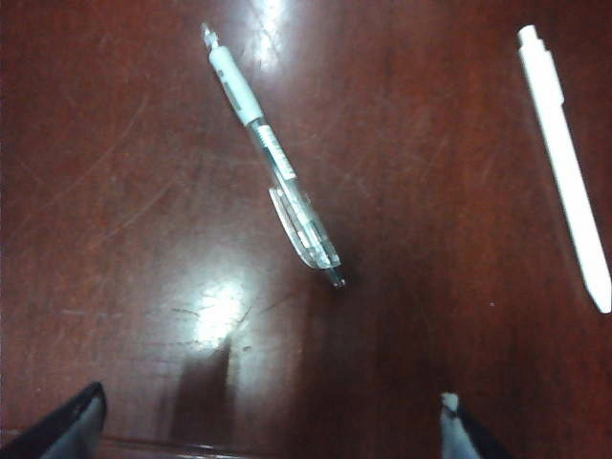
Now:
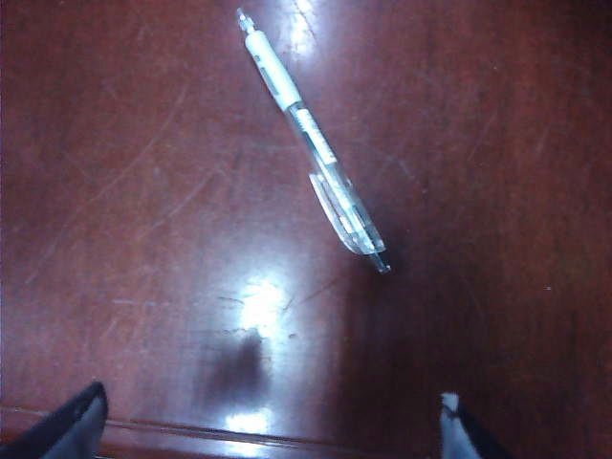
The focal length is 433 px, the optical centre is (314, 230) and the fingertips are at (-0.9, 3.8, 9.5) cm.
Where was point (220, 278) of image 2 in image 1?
[175, 290]
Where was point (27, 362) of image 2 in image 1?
out of view
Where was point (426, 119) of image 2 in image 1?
[382, 140]
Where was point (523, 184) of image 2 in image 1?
[470, 205]
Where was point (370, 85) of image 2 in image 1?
[331, 105]
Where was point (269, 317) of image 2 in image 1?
[224, 330]
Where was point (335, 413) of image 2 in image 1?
[288, 426]
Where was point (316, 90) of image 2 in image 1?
[278, 107]
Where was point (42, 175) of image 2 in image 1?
out of view
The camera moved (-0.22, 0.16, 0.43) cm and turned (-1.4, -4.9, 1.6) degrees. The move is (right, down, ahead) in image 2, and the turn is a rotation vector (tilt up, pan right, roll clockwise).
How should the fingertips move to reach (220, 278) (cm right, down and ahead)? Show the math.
Same point in image 1: (175, 290)
Lens distortion: small
Corrected for the turn = (175, 290) rotated by (1.4, 4.9, -1.6) degrees = (217, 281)
Shift in x = 217 - 220 = -3 px, too small to triangulate
Estimated depth ≈ 19.5 cm
Right of the camera = (x - centre x) × depth / focal length = (220 - 314) × 19.5 / 433 = -4.2 cm
Down from the camera = (y - centre y) × depth / focal length = (278 - 230) × 19.5 / 433 = 2.2 cm
Offset = (right, down, depth) - fingertips = (-4.2, 2.2, 19.5) - (-0.9, 3.8, 9.5) = (-3.3, -1.6, 10.0) cm
Between the fingers? no
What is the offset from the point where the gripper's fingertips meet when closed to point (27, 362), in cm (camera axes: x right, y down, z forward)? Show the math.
Same point in image 1: out of view, so can't triangulate
Estimated depth ≈ 19.4 cm
Right of the camera = (x - centre x) × depth / focal length = (27 - 314) × 19.4 / 433 = -12.9 cm
Down from the camera = (y - centre y) × depth / focal length = (362 - 230) × 19.4 / 433 = 5.9 cm
Offset = (right, down, depth) - fingertips = (-12.9, 5.9, 19.4) - (-0.9, 3.8, 9.5) = (-12.0, 2.1, 9.9) cm
Between the fingers? no
